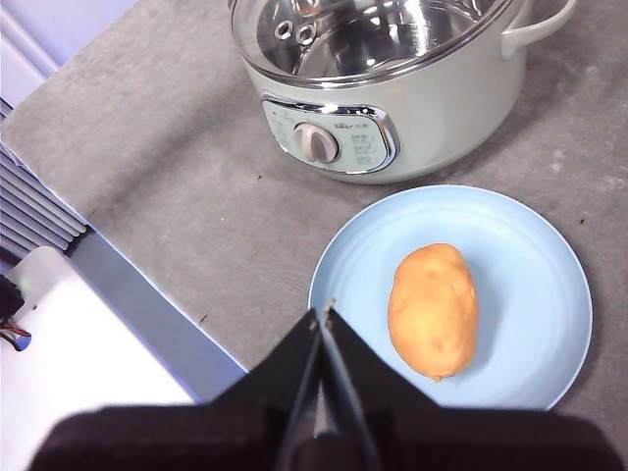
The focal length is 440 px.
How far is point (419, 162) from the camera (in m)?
0.372
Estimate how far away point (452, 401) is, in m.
0.310
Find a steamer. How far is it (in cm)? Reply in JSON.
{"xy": [442, 118], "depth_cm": 33.9}
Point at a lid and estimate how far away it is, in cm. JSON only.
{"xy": [392, 39], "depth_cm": 46.5}
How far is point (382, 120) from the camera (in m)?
0.328
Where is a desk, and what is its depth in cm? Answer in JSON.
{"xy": [167, 186], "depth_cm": 50.9}
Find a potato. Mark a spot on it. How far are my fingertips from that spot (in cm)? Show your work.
Where the fingertips would meet: pixel (321, 319), depth ≈ 13.4 cm
Potato: pixel (434, 310), depth ≈ 28.7 cm
Forward = object depth − fingertip depth = 28.7 − 13.4 = 15.3 cm
Right of the fingertips ≈ 7.3 cm
Down from the fingertips ≈ 2.4 cm
Straight-line distance = √(forward² + right² + down²) = √(15.3² + 7.3² + 2.4²) = 17.1 cm
